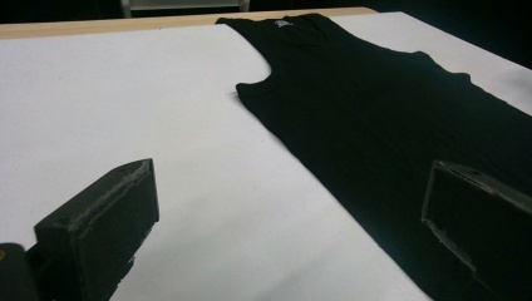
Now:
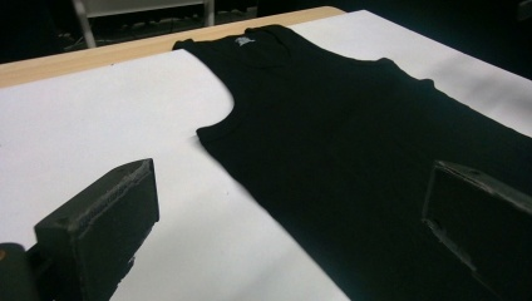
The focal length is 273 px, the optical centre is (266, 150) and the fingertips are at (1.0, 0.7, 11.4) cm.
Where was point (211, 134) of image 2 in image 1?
[250, 91]
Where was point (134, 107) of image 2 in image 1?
[179, 63]
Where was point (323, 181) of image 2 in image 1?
[354, 142]
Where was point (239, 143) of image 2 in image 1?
[275, 102]
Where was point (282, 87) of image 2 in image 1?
[318, 63]
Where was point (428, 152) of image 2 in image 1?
[461, 133]
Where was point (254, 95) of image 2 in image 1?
[290, 66]
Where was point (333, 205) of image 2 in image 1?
[363, 162]
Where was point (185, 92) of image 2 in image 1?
[226, 56]
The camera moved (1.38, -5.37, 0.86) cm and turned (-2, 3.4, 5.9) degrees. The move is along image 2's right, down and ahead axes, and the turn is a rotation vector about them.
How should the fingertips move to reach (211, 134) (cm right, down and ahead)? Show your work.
Same point in image 1: (250, 91)
Lens distortion: small
Corrected for the turn = (250, 91) rotated by (2, -3.4, -5.9) degrees = (227, 83)
Parallax in y = 83 - 134 = -51 px
Pixels from centre = 83 - 150 = -67 px
Depth = (focal length * move down - pixels from centre * move ahead) / parallax = (273 * (-5.37) - (-67) * 0.86) / (-51) = (-1466.01 - (-57.62)) / (-51) = -1408.39 / (-51) = 27.6 cm
Right of the camera = (x - centre x) * depth / focal length = (211 - 266) * 27.6 / 273 = -5.6 cm
Down from the camera = (y - centre y) * depth / focal length = (134 - 150) * 27.6 / 273 = -1.6 cm
From the fingertips = (right, down, depth) - fingertips = (-5.6, -1.6, 27.6) - (1.0, 0.7, 11.4) = (-6.6, -2.3, 16.2) cm
Between the fingers? no
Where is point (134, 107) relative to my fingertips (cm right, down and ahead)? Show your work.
Same point in image 1: (179, 63)
Lens distortion: small
Corrected for the turn = (179, 63) rotated by (2, -3.4, -5.9) degrees = (150, 61)
Parallax in y = 61 - 107 = -46 px
Pixels from centre = 61 - 150 = -89 px
Depth = (focal length * move down - pixels from centre * move ahead) / parallax = (273 * (-5.37) - (-89) * 0.86) / (-46) = (-1466.01 - (-76.54)) / (-46) = -1389.47 / (-46) = 30.2 cm
Right of the camera = (x - centre x) * depth / focal length = (134 - 266) * 30.2 / 273 = -14.6 cm
Down from the camera = (y - centre y) * depth / focal length = (107 - 150) * 30.2 / 273 = -4.8 cm
From the fingertips = (right, down, depth) - fingertips = (-14.6, -4.8, 30.2) - (1.0, 0.7, 11.4) = (-15.6, -5.5, 18.8) cm
Between the fingers? no
